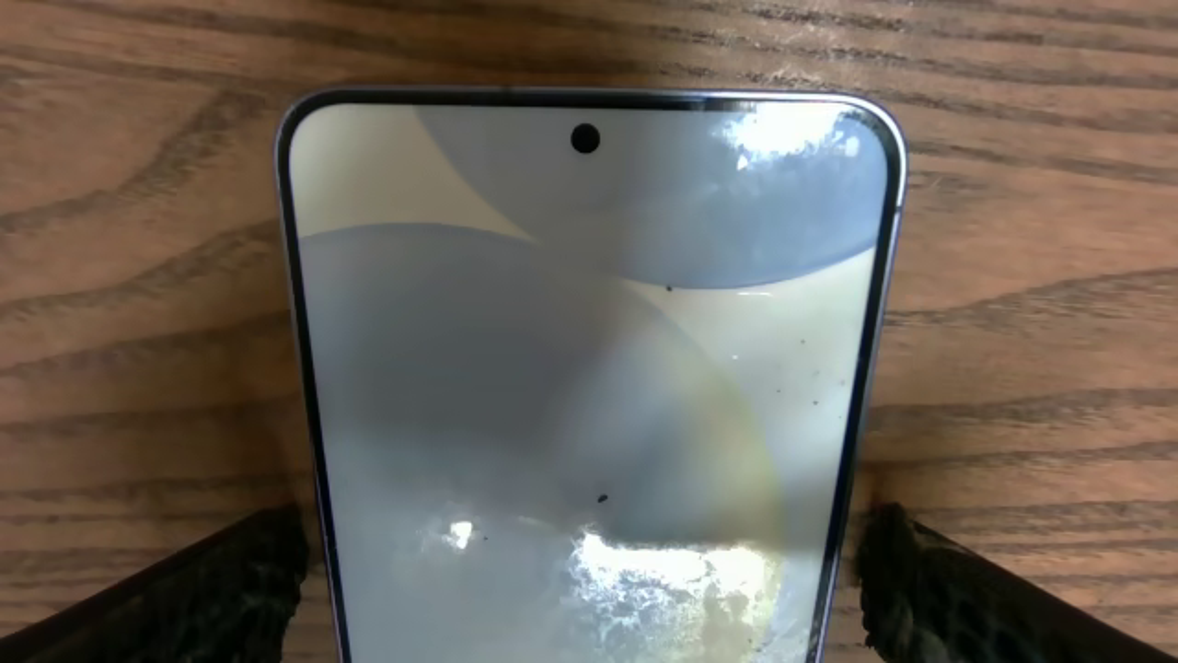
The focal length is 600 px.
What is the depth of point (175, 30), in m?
0.074
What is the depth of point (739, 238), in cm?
7.2
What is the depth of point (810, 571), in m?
0.086
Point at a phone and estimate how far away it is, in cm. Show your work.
Pixel: (591, 258)
Opposite edges: (302, 375), (869, 375)
Span in the image = 869 - 302 = 567 px
True span: about 7.6 cm
Distance = focal length * true span / span in the image = 600 * 7.6 / 567 = 8.0 cm
